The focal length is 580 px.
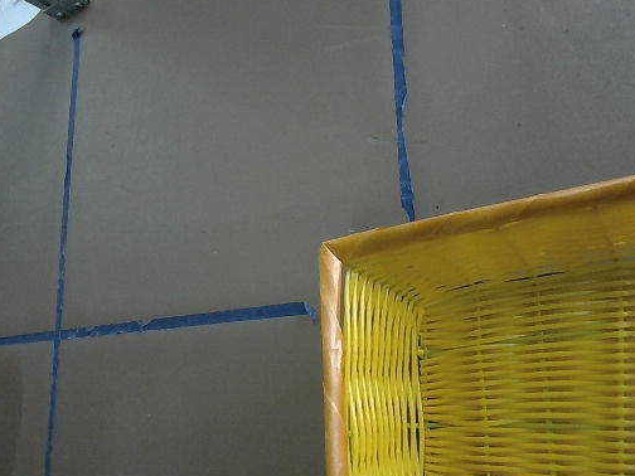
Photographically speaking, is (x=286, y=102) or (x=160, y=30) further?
(x=160, y=30)

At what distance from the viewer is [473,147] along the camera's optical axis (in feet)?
1.252

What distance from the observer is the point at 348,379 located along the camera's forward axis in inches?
12.99

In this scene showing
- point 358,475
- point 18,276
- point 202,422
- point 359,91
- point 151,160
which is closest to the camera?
point 358,475

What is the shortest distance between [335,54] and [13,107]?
482mm

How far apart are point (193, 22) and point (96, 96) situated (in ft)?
0.492

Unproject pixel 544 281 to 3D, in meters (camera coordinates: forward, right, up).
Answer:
(0.332, 0.130, -0.025)

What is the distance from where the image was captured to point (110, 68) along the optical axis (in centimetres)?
63.0

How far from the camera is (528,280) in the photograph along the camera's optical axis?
13.26 inches

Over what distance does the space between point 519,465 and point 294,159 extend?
0.270m

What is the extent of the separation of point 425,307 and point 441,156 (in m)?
0.104

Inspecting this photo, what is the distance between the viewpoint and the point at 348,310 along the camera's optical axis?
1.113ft

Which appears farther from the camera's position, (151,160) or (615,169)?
(151,160)

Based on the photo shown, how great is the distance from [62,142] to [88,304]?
0.648ft

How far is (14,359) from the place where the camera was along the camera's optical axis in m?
0.635

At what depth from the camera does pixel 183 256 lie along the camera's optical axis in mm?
518

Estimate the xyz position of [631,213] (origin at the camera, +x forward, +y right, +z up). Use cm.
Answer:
(27.6, 15.1, 1.2)

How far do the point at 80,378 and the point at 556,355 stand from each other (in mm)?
441

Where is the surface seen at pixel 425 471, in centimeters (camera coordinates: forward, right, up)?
(35.4, 6.5, -14.1)

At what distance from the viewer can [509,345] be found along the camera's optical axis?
1.105ft

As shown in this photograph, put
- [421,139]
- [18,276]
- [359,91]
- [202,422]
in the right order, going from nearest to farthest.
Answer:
[421,139] < [359,91] < [202,422] < [18,276]

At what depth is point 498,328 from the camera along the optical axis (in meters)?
0.342

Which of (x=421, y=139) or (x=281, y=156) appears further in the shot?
(x=281, y=156)
